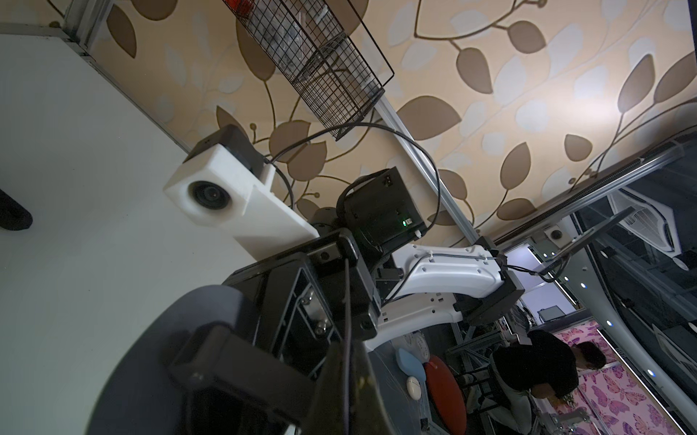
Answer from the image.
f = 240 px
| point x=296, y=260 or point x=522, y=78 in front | point x=296, y=260 |
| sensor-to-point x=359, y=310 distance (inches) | 7 |
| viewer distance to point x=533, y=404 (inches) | 81 |
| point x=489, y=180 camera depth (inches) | 25 |
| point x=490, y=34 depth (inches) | 19 |
